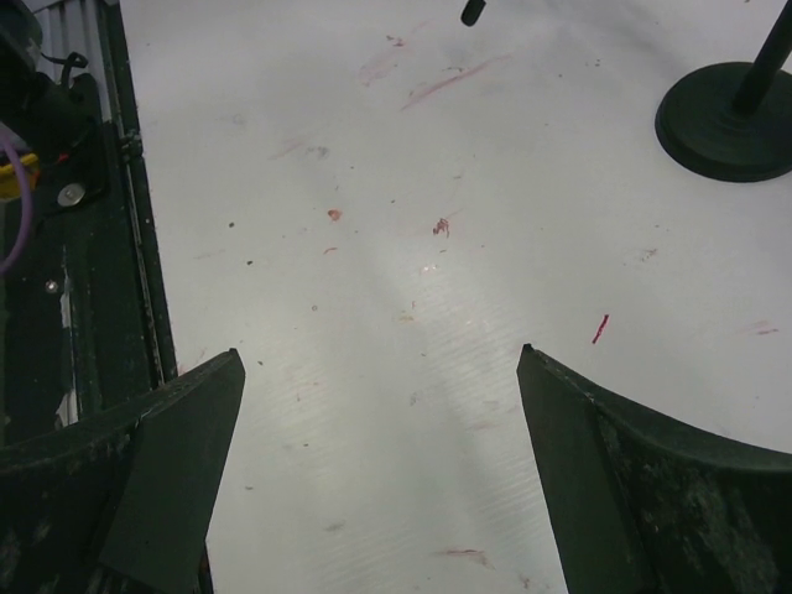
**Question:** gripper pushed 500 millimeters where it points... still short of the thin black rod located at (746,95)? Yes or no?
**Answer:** No

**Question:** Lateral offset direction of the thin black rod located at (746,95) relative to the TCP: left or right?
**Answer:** Right

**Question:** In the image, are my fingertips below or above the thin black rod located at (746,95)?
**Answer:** Below

